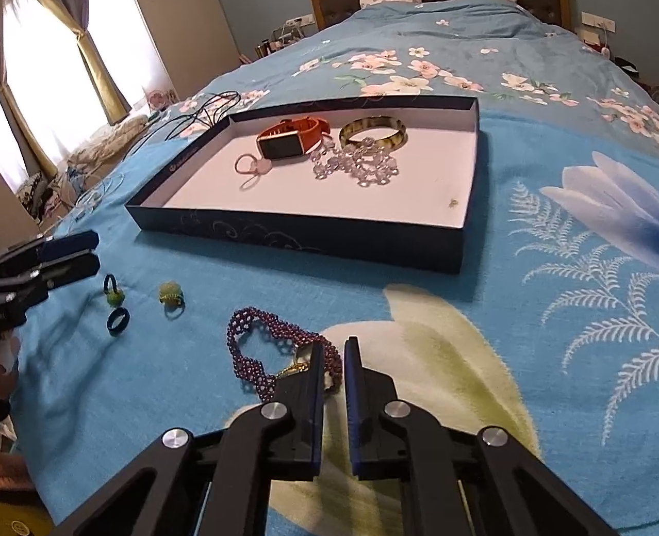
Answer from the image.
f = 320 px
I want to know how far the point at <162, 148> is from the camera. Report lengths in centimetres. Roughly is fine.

46 cm

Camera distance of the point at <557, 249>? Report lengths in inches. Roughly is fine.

6 in

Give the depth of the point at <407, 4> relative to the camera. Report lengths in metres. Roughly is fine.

1.36 m

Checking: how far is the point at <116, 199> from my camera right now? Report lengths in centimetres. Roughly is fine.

35 cm

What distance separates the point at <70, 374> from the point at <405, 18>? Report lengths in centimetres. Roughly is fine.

189 cm

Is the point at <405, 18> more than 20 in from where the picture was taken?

Yes

